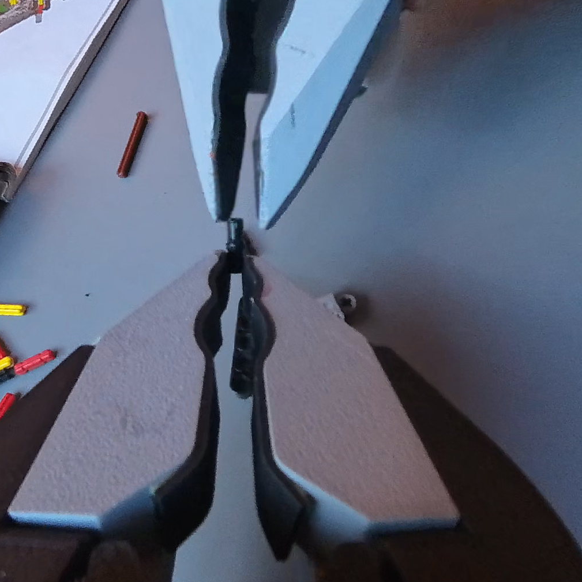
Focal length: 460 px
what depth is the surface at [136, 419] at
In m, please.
0.076 metres
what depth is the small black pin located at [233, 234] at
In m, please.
0.145 metres
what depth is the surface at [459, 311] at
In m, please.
0.180 metres
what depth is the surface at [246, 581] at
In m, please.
0.141 metres
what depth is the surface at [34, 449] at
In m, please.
0.069 metres
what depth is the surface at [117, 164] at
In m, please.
0.225 metres
